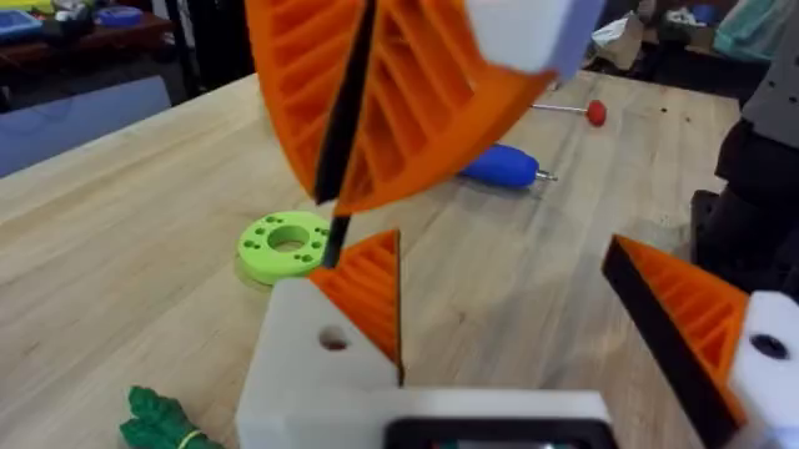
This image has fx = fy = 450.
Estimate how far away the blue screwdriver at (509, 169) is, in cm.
49.6
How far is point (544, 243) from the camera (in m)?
0.456
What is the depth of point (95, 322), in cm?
35.5
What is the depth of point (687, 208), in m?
0.516
